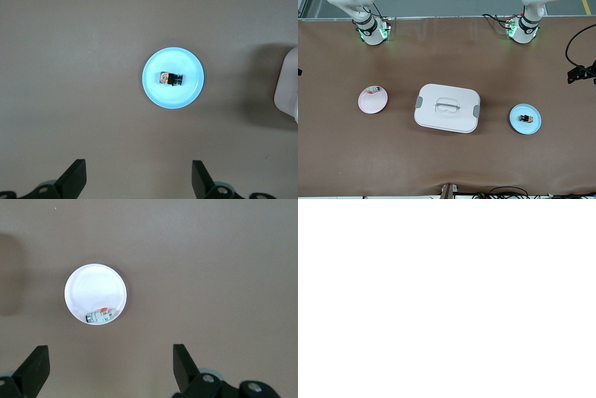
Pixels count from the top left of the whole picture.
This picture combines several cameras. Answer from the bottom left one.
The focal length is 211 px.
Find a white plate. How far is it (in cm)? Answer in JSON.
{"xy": [93, 288], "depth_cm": 63.4}
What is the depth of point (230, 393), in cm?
10.0
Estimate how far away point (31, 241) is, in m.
0.63
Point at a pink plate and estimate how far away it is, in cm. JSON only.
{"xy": [83, 283], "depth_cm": 63.2}
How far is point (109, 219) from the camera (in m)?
0.61
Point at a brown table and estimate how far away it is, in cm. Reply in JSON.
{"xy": [195, 222], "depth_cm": 60.0}
